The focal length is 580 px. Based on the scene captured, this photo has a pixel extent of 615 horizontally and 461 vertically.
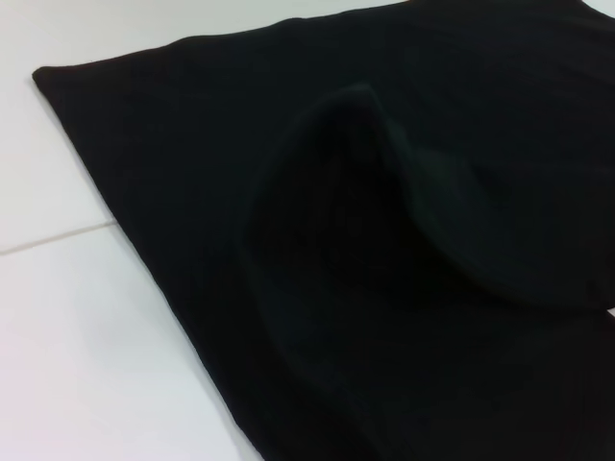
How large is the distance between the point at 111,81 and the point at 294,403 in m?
0.28

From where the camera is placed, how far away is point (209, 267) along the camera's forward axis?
0.969ft

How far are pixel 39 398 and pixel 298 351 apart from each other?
0.350 feet

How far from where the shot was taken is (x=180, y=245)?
307mm

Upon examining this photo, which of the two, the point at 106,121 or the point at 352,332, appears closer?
the point at 352,332

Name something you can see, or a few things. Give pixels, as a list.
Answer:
- black shirt [384,240]

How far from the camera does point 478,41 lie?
1.721 feet

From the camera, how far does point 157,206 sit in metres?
0.33

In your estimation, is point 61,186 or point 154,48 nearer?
point 61,186

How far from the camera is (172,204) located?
33.1 cm

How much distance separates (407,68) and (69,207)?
0.941 ft

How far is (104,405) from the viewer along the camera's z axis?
0.24 m

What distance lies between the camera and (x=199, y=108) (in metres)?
0.40

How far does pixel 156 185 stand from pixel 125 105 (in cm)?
8.5

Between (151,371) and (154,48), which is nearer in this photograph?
(151,371)

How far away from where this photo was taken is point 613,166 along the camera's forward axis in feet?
1.34

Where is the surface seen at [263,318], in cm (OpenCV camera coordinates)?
(-1.7, 3.9, 26.8)

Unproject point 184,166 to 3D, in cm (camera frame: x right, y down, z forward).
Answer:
(-7.1, -4.1, 35.8)
